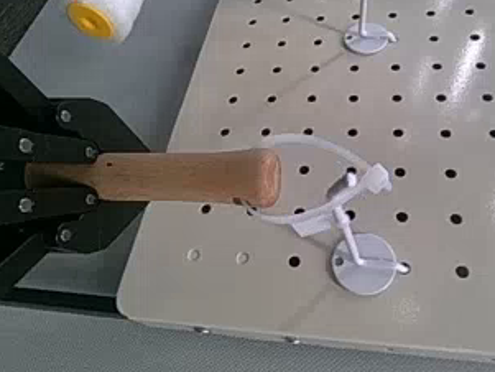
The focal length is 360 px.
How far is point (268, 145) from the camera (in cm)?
23.4
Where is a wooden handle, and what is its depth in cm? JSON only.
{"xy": [232, 176], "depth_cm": 9.9}
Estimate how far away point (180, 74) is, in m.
0.334
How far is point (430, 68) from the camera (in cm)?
25.0
